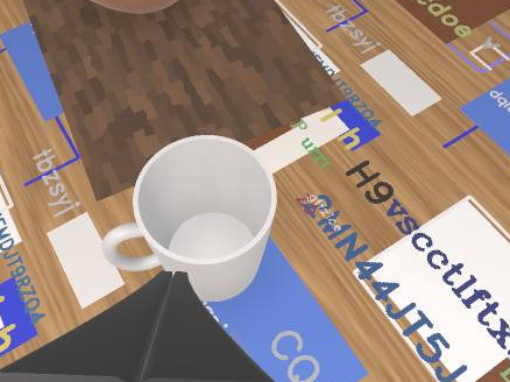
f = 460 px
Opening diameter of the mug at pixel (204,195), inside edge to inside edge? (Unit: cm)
8.1
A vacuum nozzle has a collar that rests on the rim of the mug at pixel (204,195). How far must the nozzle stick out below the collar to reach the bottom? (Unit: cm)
10.4
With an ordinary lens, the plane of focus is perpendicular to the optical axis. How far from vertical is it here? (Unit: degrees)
63
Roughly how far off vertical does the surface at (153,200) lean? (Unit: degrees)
2
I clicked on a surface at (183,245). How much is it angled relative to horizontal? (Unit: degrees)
0
